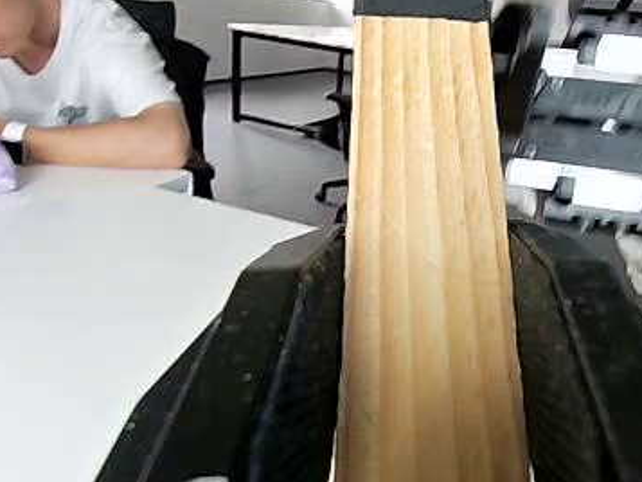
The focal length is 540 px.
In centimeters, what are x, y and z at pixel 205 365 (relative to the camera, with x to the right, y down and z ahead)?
(-1.2, 1.4, 6.5)

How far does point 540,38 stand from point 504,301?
107mm

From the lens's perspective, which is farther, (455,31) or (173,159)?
(173,159)

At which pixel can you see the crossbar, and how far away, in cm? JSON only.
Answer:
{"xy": [430, 277], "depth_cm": 8.4}

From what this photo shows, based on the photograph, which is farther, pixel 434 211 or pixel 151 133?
pixel 151 133

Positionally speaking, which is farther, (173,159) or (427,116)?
(173,159)

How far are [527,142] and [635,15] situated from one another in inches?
1.98

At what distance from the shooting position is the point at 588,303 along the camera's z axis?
63 mm

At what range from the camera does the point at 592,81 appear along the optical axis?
151mm

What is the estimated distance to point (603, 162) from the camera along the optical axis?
0.157 meters

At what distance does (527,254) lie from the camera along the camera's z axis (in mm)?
77

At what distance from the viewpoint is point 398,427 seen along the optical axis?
7.8 cm

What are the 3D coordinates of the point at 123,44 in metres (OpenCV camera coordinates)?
(-0.323, -0.329, 0.949)

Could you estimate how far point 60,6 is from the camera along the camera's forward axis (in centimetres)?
93.8

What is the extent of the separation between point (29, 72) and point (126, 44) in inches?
6.11

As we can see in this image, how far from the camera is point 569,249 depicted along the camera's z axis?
7.4 centimetres

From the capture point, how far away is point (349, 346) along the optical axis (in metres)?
0.083

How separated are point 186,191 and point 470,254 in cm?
87.8
